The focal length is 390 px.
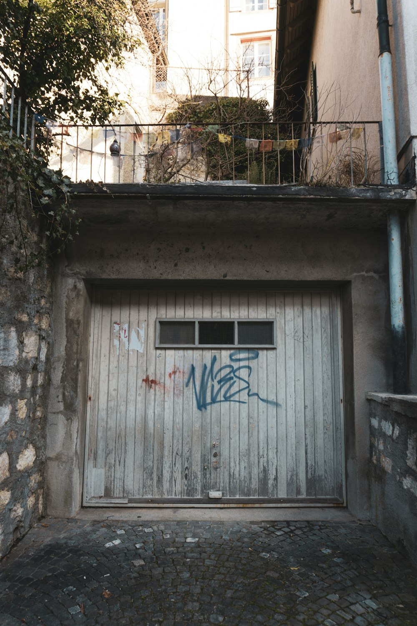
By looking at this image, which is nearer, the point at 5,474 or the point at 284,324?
the point at 5,474

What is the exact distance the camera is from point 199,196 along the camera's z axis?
3.76 metres

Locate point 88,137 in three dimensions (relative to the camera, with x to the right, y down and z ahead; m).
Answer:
(-2.30, -3.35, 7.46)

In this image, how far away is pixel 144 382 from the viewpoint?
4.64m

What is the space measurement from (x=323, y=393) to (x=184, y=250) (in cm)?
234

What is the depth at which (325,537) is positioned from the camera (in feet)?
12.2

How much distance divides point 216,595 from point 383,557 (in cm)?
153

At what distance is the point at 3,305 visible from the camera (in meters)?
3.38

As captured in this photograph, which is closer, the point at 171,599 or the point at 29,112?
the point at 171,599

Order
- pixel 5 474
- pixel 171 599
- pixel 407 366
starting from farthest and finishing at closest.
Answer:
1. pixel 407 366
2. pixel 5 474
3. pixel 171 599

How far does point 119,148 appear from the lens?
4.57 meters

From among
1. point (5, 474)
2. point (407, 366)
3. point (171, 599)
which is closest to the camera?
point (171, 599)

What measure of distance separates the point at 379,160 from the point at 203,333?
2.82 metres

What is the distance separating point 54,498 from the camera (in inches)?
163

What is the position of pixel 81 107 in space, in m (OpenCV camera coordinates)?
(-1.61, -2.60, 4.93)

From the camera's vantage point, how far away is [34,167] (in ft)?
11.9

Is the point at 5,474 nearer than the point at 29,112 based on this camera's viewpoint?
Yes

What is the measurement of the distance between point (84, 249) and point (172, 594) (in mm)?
3411

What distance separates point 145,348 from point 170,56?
440 inches

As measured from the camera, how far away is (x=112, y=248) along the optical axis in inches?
176

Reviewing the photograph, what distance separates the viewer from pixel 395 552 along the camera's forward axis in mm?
3418

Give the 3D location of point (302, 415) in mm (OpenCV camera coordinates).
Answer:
(1098, 1200, 4570)

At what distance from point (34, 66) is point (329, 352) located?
15.6ft
